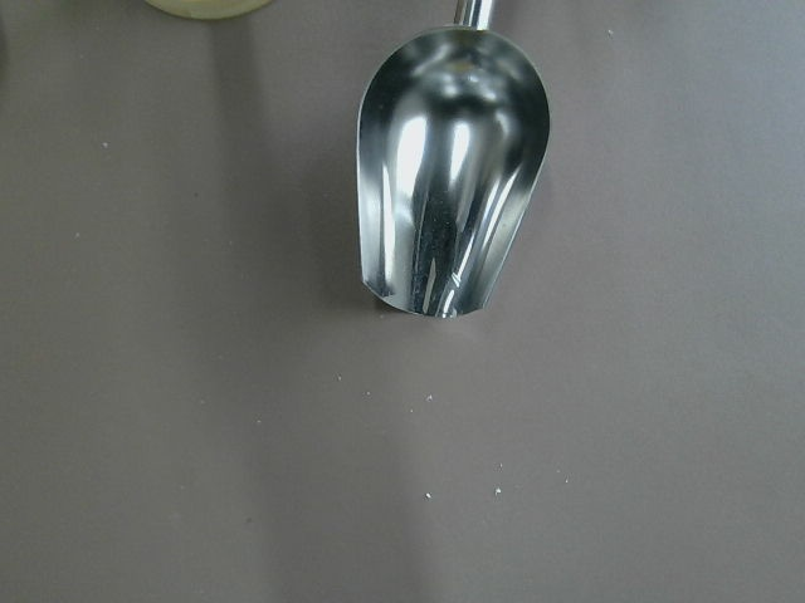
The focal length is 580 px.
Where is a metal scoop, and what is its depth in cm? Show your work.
Position in the image: (453, 175)
Edge pixels: (453, 24), (453, 317)
Apparent size = 317 − 24 = 293 px
Real size ≈ 14.8 cm
Depth = focal length × real size ÷ apparent size = 580 × 14.8 ÷ 293 = 29.3 cm
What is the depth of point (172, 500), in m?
0.34
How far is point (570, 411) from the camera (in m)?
0.32
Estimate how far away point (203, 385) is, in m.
0.34
